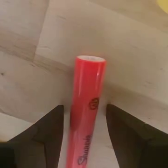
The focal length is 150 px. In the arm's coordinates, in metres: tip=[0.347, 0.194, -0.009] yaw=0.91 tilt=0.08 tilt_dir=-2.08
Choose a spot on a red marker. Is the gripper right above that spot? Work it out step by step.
Red marker: at (87, 88)
Going straight down, the gripper lands at: (87, 110)
Gap right in the image ≈ -0.001 m
Gap up in the image ≈ 0.023 m
Image right, in the arm's axes = (cos(yaw), sin(yaw)) = (cos(0.91), sin(0.91)) = (0.614, 0.790)
Image up, in the arm's axes = (-sin(yaw), cos(yaw)) = (-0.790, 0.614)
Move = gap right × image right + gap up × image up = -0.001 × (0.614, 0.790) + 0.023 × (-0.790, 0.614) = (-0.019, 0.013) m
Goal = tip + move = (0.347, 0.194) + (-0.019, 0.013) = (0.328, 0.207) m
Distance to move = √((-0.019)² + 0.013²) = 0.023 m
Lined up (within 0.02 m)? 0.023 ≥ 0.02, so no
